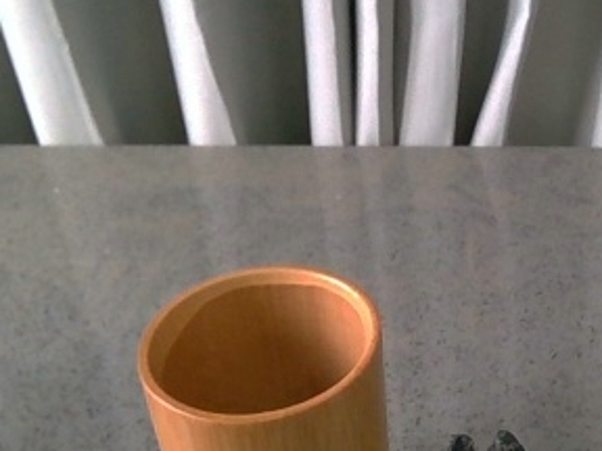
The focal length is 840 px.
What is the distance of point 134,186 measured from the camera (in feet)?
2.145

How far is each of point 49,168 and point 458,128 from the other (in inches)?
12.86

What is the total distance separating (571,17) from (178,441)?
48.5 centimetres

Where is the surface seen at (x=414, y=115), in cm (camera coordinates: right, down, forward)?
(9.1, -8.6, 65.7)

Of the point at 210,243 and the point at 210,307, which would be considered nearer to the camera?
the point at 210,307

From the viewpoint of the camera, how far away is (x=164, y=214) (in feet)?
2.015

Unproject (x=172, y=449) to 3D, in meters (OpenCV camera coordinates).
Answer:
(-0.041, 0.073, 0.272)

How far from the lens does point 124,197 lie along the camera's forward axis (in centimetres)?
64.0

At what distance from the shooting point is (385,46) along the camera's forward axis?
62.9 centimetres

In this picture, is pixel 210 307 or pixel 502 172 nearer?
pixel 210 307

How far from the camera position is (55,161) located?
2.290 ft

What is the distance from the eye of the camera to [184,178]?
0.657 meters

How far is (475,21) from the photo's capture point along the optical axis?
2.016 feet

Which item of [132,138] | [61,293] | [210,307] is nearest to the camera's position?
[210,307]

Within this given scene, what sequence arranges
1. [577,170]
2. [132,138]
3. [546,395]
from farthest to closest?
[132,138], [577,170], [546,395]

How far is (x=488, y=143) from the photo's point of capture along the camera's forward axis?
2.159 ft

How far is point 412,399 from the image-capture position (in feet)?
1.402

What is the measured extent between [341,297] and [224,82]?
40.4cm

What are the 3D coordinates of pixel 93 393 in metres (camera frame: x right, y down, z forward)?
(-0.110, 0.091, 0.461)

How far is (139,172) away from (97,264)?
0.405 feet

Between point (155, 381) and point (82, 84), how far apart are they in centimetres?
45.9

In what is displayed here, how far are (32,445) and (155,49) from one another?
0.371 m
